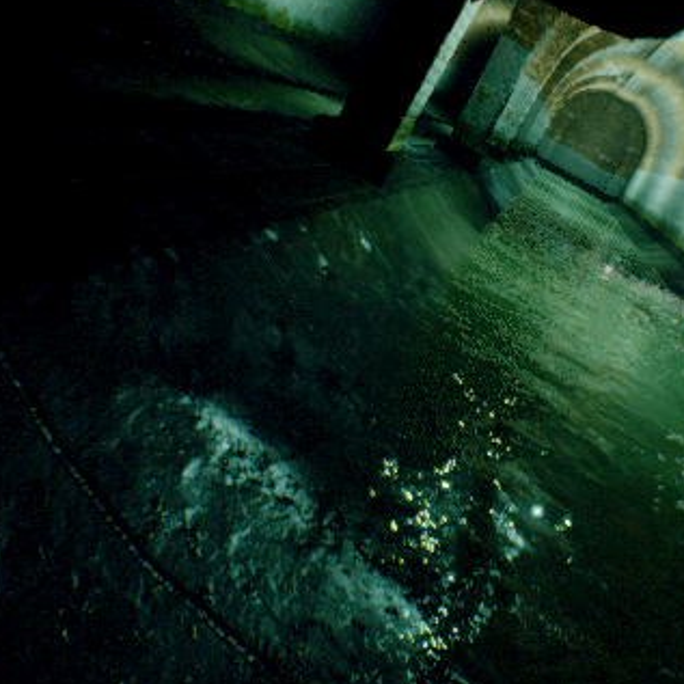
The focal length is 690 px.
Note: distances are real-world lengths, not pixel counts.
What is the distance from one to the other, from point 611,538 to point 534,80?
485 inches

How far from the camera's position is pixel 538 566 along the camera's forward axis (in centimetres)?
254

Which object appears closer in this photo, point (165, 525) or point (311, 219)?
point (165, 525)

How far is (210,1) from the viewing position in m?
10.6

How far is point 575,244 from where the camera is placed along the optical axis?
1158 cm

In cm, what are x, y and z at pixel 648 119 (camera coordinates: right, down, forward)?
(1318, -955, 2712)

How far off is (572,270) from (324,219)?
20.8 feet

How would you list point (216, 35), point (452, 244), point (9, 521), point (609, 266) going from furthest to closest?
point (609, 266)
point (216, 35)
point (452, 244)
point (9, 521)

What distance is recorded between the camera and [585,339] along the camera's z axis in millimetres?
5800

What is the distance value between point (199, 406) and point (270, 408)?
11.3 inches

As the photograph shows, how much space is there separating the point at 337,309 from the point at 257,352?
0.73m

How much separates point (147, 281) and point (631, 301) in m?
8.29

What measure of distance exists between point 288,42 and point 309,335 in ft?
41.7

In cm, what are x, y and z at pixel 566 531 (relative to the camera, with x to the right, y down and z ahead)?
(91, 74, 283)

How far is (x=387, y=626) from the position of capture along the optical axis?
70.3 inches

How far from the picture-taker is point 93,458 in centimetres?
160

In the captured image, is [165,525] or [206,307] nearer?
[165,525]

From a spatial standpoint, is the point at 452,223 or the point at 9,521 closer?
the point at 9,521

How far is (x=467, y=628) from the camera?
193 centimetres

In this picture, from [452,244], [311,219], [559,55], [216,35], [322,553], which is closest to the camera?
[322,553]

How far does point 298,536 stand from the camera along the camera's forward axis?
6.14ft

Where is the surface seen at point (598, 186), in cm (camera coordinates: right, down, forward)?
(1255, -758, 3176)

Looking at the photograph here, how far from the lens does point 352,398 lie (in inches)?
101
